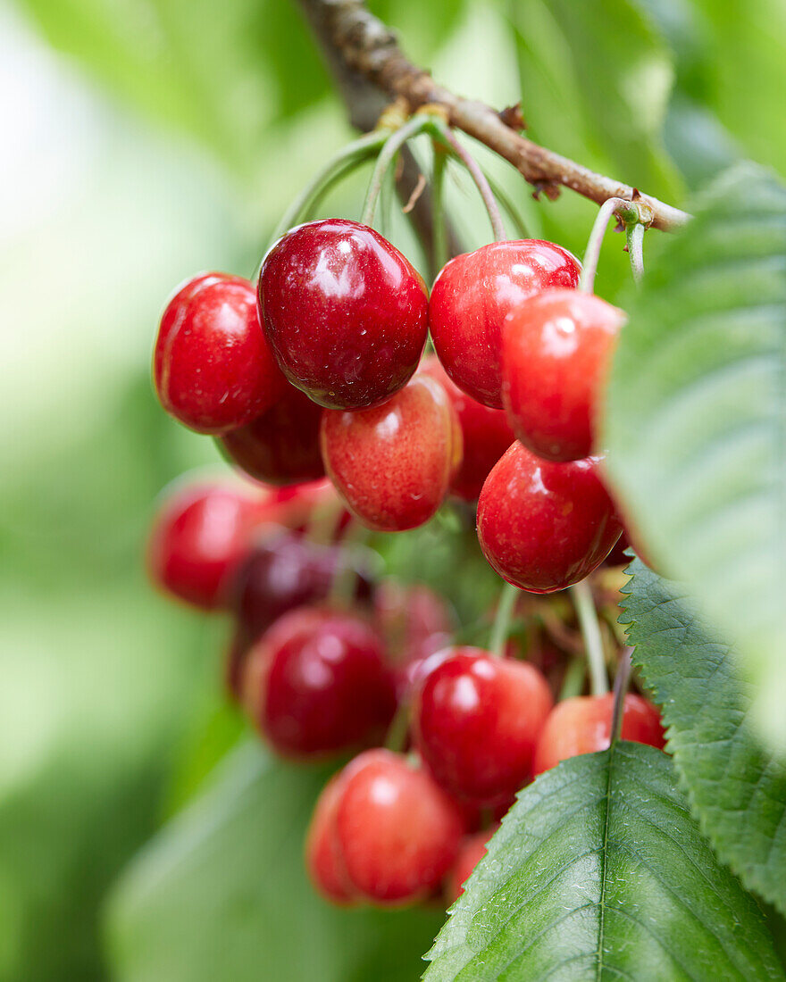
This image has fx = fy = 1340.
The vector from the cherry stem at [327, 176] to the yellow-red cherry at [544, 520] has a length of 6.7 cm.
The front-to-back separation from the dark red cherry at [343, 312] back to the cherry stem at [327, 176] is 3.1 cm.
Measured from the camera, the closer of the surface at [664, 512] and the surface at [641, 645] is the surface at [664, 512].
The cluster of cherries lies at roughly 17.6 cm from the camera.
The camera sees the yellow-red cherry at [544, 520] at a depth of 16.0 cm.
The camera sees the surface at [535, 164] at a depth of 17.7 cm.
